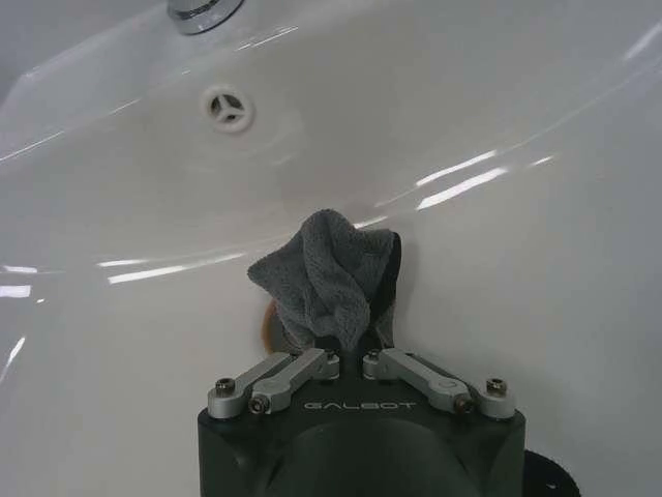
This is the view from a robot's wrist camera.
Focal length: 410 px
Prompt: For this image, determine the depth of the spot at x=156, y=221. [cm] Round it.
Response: Its depth is about 29 centimeters.

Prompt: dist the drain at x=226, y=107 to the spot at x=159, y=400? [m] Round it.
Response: About 0.20 meters, straight-line.

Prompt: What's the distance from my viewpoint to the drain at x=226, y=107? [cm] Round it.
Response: 23 centimeters.

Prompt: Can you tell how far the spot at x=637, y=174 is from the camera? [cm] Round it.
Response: About 19 centimeters from the camera.

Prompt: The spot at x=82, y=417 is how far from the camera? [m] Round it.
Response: I'd say 0.29 meters.

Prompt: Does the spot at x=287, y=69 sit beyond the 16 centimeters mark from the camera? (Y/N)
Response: Y

